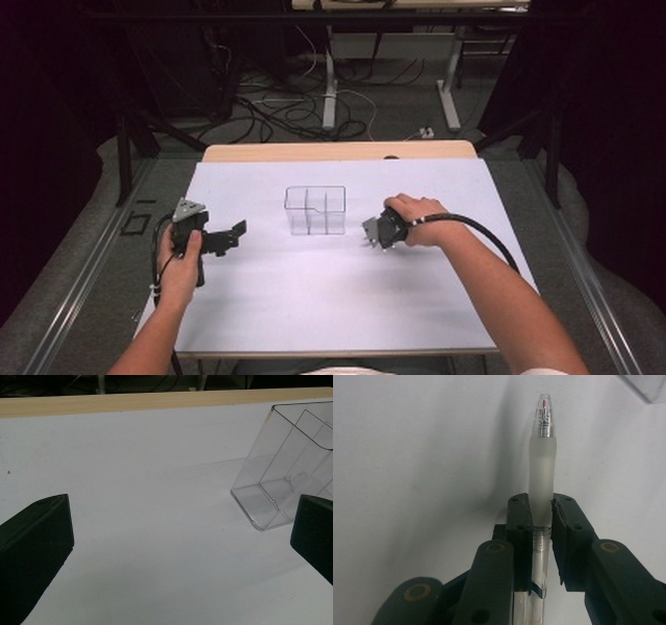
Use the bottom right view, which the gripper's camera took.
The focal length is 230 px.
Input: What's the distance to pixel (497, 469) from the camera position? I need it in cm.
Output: Around 10.8 centimeters
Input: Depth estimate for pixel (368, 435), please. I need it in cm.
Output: Around 8.7 centimeters
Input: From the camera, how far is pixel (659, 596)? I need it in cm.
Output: Around 4.8 centimeters
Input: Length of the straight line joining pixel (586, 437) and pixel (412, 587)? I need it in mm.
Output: Around 107 millimeters
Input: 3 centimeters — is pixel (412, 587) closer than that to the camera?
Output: No
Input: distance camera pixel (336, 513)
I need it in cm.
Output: Around 9.1 centimeters
